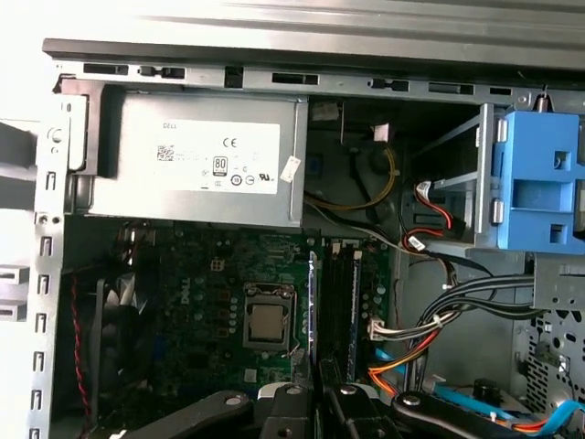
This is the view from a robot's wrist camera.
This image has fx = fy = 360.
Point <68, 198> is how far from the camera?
About 21.1 centimeters.
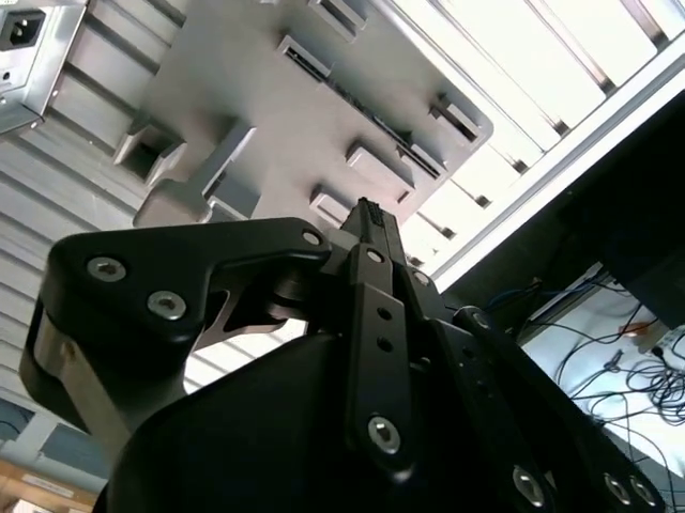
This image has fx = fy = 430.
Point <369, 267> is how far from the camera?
About 11.6 centimeters.
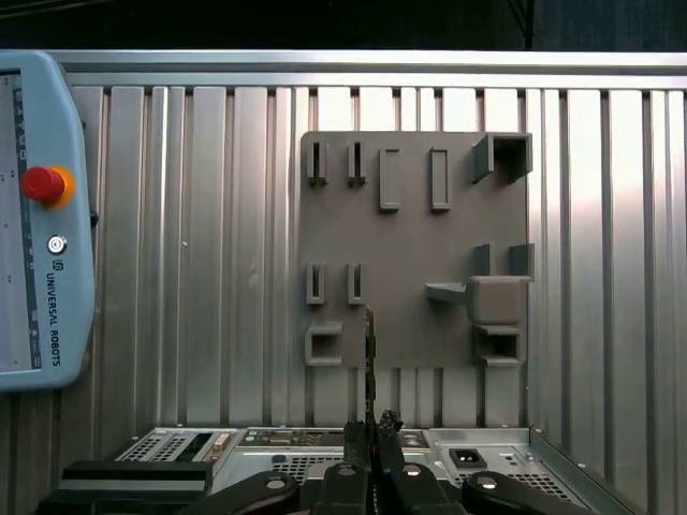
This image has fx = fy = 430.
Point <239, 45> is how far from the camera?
About 125.7 centimeters.
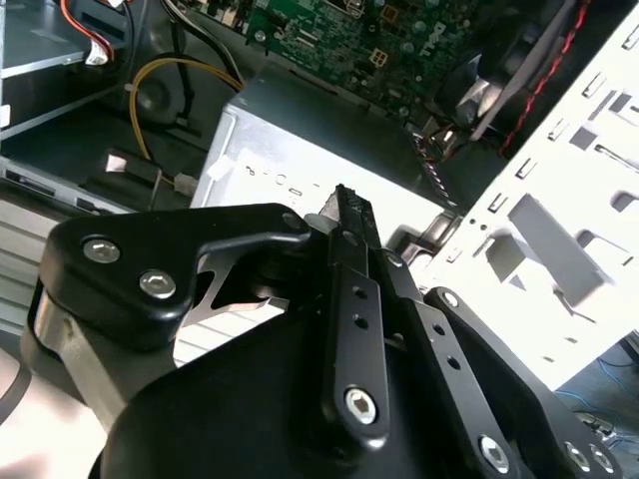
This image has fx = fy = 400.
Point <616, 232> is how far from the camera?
About 39.6 centimeters.
